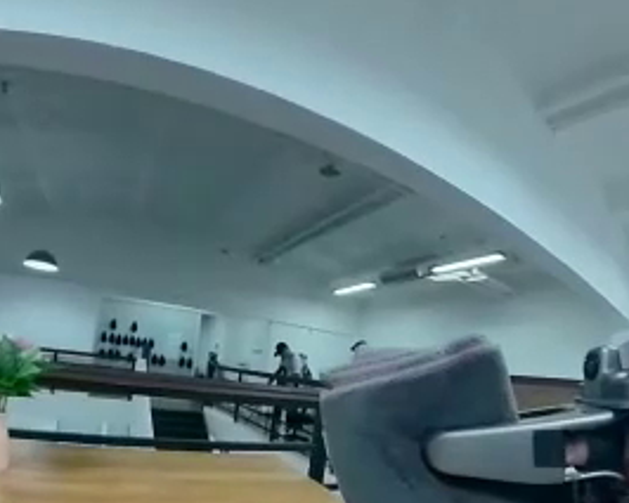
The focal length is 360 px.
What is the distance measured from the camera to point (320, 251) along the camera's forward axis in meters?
5.46

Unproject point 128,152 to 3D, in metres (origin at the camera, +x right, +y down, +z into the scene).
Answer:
(-1.927, -1.158, 3.598)

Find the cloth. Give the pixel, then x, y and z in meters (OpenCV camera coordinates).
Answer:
(424, 435), at (0.070, 0.106, 0.192)

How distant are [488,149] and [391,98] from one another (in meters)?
0.86

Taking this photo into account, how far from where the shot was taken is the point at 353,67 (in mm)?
1826

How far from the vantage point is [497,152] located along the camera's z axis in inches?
96.02

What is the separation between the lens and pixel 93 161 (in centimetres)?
362.3

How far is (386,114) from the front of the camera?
187.8 cm

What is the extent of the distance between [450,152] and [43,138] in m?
3.69

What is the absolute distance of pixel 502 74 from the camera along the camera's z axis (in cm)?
259.2

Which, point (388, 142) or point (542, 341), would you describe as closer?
point (388, 142)

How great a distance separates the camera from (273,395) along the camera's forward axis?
3.980 feet

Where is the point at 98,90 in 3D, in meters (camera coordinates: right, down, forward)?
(-1.801, -1.524, 2.814)

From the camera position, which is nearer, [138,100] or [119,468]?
[119,468]

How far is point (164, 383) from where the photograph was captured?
1.04m

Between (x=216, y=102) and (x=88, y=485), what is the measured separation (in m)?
1.53

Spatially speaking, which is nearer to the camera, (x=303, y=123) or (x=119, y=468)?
(x=119, y=468)

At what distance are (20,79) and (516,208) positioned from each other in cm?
398.9
